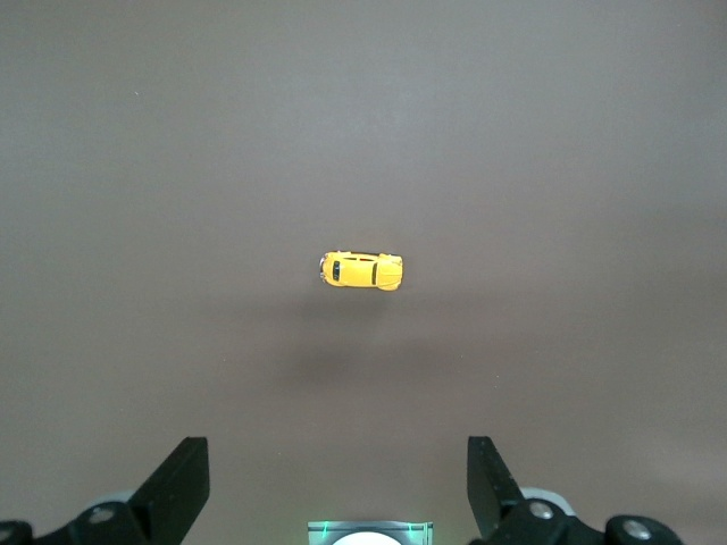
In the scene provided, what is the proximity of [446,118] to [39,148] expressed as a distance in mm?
535

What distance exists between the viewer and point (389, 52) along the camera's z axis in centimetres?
54.6

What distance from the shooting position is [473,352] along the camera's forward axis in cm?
62.5

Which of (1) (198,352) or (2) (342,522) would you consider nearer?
(1) (198,352)

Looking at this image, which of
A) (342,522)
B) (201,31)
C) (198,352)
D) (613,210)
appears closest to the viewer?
(201,31)

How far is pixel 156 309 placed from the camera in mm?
617

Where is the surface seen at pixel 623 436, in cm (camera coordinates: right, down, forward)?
(38.1, 23.7, 64.9)

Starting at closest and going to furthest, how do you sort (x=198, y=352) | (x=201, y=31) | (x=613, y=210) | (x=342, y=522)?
(x=201, y=31), (x=613, y=210), (x=198, y=352), (x=342, y=522)

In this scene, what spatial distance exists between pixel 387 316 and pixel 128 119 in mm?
428

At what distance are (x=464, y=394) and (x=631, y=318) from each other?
0.257 m

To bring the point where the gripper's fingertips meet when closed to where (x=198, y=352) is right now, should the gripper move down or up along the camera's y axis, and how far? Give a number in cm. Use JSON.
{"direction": "down", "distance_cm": 4.6}

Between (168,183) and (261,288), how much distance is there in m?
0.186

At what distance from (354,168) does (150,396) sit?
445mm

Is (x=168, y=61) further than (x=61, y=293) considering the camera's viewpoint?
No

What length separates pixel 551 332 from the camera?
61.8 centimetres

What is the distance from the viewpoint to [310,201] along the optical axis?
58.5cm

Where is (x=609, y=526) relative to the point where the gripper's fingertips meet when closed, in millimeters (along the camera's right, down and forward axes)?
(63, -8, -69)

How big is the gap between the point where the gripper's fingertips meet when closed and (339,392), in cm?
48.8

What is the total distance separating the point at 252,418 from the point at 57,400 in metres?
0.291

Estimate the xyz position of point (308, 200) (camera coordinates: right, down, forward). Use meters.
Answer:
(-0.078, -0.102, 0.585)

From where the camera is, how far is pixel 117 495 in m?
0.679

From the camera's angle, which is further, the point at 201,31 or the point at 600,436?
the point at 600,436

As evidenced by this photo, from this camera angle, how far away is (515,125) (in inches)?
22.13

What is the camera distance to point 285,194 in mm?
583

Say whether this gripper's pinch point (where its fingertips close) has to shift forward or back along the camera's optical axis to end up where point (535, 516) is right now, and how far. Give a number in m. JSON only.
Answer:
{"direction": "back", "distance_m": 0.063}

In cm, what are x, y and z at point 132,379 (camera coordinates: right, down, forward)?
(-34.3, 15.0, 63.9)

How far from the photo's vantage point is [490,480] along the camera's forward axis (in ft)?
0.396
